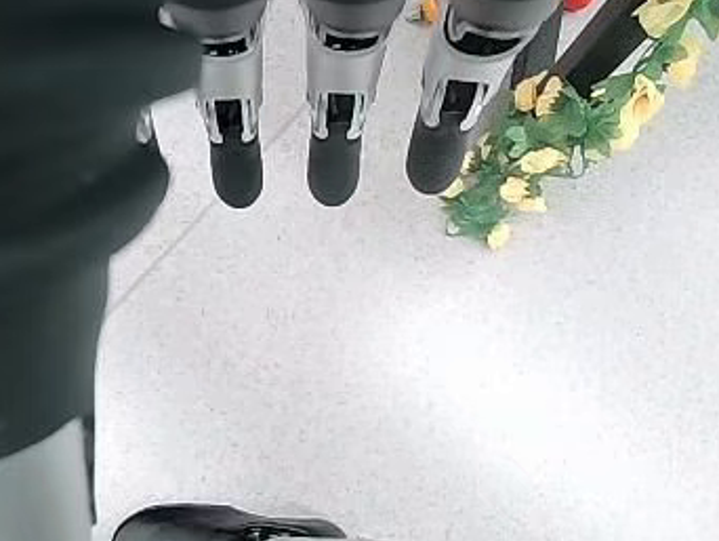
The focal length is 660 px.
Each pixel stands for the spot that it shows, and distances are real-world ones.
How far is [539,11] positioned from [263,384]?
1.466 ft

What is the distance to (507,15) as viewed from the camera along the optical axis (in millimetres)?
127

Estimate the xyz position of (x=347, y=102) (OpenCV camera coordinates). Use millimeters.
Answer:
(-4, -42, 177)

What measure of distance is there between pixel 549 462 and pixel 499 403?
0.203 ft

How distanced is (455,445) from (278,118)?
0.332 m

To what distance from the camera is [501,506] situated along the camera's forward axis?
546mm

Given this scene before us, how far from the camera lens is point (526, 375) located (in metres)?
0.590

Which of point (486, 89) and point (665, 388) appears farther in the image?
point (665, 388)

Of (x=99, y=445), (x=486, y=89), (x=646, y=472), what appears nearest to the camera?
(x=486, y=89)

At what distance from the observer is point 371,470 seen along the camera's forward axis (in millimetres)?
532

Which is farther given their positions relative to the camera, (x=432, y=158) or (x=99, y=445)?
(x=99, y=445)

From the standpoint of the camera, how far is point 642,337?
0.626 m

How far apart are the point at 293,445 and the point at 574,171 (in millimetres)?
320

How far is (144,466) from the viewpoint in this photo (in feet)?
1.616

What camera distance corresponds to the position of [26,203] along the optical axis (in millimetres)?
52

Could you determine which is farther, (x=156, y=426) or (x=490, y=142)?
(x=490, y=142)

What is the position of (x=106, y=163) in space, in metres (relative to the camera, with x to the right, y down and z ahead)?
(-0.022, -0.009, 0.057)

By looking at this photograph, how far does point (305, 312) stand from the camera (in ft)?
1.863

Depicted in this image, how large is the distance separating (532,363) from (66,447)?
0.561m

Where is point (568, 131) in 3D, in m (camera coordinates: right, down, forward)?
(0.155, -0.102, 0.562)

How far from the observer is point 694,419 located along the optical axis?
0.611 meters

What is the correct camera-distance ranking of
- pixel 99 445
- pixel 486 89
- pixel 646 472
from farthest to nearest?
pixel 646 472 > pixel 99 445 > pixel 486 89

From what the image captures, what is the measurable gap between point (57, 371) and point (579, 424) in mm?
578
